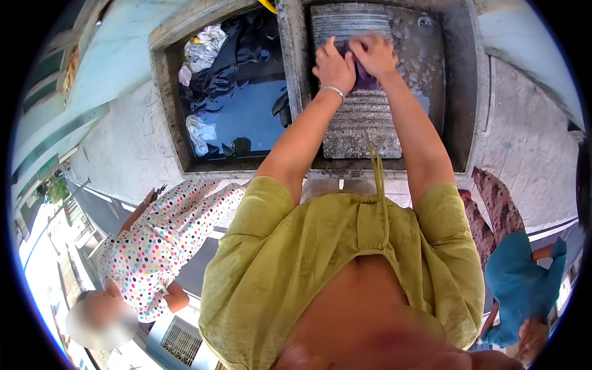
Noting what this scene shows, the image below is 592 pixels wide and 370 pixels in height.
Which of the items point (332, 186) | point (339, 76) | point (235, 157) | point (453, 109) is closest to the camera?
point (339, 76)

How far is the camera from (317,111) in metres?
0.326

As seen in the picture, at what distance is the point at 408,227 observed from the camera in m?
0.221

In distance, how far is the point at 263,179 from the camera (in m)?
0.278

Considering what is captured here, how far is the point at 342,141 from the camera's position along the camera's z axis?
19.24 inches

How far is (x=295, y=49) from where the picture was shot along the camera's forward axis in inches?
13.55

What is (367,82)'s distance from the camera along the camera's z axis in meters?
0.351

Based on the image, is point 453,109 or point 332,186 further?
point 332,186

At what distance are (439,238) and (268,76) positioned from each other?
1.785ft

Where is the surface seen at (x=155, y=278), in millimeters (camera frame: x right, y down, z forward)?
(-641, 407, 570)

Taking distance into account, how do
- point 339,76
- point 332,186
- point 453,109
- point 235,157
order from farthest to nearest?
1. point 332,186
2. point 235,157
3. point 453,109
4. point 339,76

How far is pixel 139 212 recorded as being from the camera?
763mm

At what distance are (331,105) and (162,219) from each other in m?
0.898

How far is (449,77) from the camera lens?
1.242 feet

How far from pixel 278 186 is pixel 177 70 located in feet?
2.058

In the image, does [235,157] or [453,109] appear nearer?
[453,109]

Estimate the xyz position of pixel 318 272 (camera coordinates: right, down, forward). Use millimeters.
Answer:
(18, 93, 188)

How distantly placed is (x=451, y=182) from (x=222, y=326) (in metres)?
0.354

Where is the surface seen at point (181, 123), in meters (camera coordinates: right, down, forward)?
(-0.451, -0.234, 0.582)

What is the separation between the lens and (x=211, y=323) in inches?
5.42

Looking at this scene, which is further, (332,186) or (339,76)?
(332,186)

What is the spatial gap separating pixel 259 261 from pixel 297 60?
0.405m

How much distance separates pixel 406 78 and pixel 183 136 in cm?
79.8
